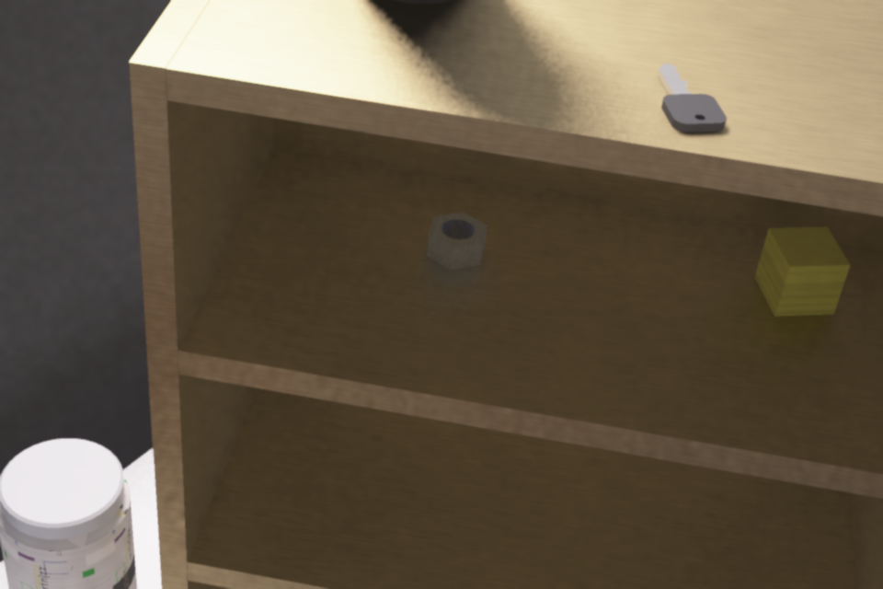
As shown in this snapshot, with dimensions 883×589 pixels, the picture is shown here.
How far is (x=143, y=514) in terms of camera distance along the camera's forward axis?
3.601 ft

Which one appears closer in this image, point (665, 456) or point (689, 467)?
point (665, 456)

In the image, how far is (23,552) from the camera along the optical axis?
0.901 m

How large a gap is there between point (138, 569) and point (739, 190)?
68.3cm

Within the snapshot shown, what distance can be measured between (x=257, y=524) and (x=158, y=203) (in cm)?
22.1

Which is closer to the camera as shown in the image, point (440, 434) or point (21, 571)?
point (440, 434)

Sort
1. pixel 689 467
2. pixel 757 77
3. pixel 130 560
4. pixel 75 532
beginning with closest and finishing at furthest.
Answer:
1. pixel 757 77
2. pixel 689 467
3. pixel 75 532
4. pixel 130 560

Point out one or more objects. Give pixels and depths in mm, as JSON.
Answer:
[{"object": "jar", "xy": [66, 518], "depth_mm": 890}, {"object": "nut", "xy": [456, 240], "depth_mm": 664}]

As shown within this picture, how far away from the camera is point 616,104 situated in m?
0.528

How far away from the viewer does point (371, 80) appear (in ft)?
1.727

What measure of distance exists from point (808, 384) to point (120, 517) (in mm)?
486

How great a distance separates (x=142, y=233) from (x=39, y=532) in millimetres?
387

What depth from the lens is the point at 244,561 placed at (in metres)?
0.698

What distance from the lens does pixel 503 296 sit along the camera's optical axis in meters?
0.656

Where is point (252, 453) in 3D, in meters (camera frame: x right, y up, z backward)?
(-0.102, -0.085, -0.756)

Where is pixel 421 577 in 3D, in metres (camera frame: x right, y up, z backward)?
(-0.010, -0.141, -0.699)

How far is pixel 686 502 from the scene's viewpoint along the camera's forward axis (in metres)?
0.755

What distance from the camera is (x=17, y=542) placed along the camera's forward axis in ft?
2.945
